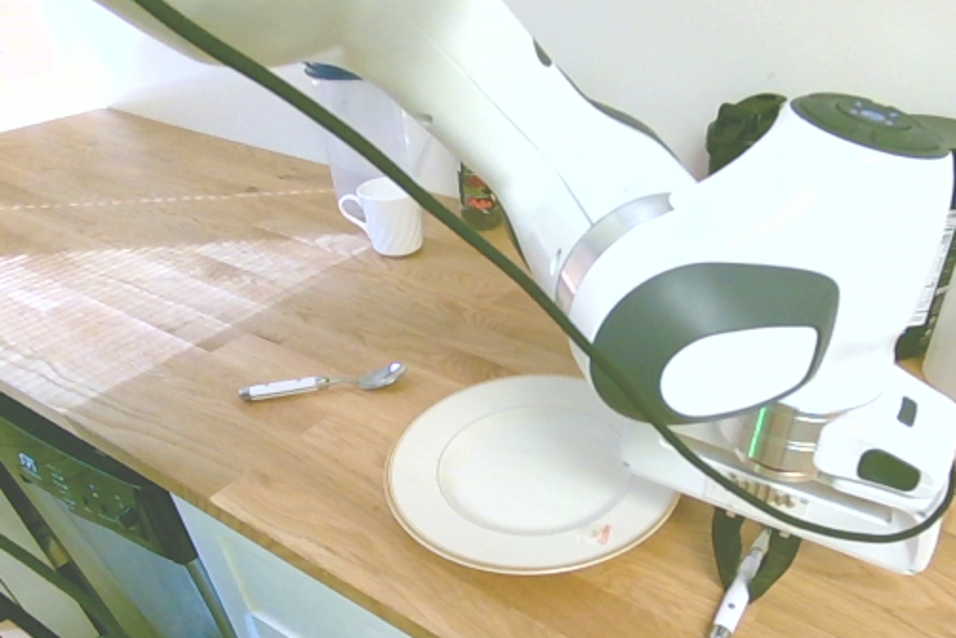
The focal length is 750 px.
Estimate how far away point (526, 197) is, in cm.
36.2
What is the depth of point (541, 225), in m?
0.35
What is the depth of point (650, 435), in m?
0.47
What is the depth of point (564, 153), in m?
0.35
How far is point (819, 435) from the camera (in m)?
0.38
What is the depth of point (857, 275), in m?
0.31
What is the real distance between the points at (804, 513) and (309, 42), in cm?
35.6
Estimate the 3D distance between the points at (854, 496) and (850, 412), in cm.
7.4
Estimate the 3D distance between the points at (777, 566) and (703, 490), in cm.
7.9
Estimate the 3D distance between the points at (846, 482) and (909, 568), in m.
0.08
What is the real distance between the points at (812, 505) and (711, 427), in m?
0.07
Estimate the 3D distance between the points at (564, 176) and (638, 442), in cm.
18.7
